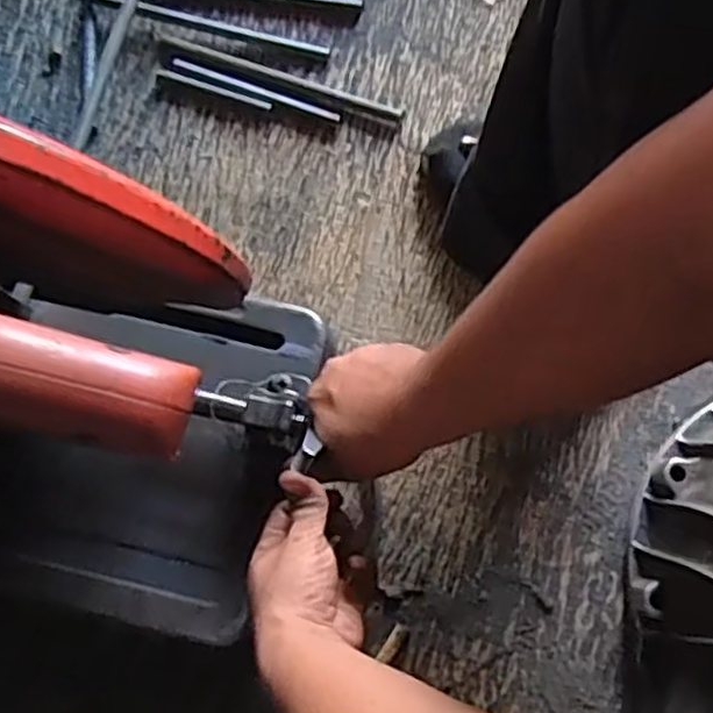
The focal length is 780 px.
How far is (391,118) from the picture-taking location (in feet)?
2.304

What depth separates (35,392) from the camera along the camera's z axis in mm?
256

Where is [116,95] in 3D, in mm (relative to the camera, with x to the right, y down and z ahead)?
(-221, -242, 719)

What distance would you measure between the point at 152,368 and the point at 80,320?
30.8 cm

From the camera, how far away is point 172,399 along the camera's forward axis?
0.273 m

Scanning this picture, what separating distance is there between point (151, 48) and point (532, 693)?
0.648 m

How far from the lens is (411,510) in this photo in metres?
0.638

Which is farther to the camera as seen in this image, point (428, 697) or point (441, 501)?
point (441, 501)

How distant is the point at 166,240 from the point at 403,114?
0.407 m

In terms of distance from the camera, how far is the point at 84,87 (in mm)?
717

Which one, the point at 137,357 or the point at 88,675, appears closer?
the point at 137,357

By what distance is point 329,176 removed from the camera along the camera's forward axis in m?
0.700

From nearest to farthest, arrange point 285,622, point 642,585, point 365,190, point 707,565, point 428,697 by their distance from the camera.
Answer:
point 428,697
point 285,622
point 707,565
point 642,585
point 365,190

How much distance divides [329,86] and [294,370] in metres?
0.287

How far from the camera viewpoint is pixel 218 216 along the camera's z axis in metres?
0.694

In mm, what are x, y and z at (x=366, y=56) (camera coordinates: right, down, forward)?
(10, -284, 721)

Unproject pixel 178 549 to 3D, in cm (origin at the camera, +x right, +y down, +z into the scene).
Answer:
(-12.7, 13.8, 57.8)

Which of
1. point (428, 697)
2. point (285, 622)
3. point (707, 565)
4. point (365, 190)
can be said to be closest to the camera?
point (428, 697)

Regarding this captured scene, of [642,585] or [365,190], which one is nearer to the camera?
[642,585]

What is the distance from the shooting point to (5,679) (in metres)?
0.609

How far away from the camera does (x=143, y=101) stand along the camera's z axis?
0.719 meters

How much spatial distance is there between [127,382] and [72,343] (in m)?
0.023

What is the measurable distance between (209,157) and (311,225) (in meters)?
0.114
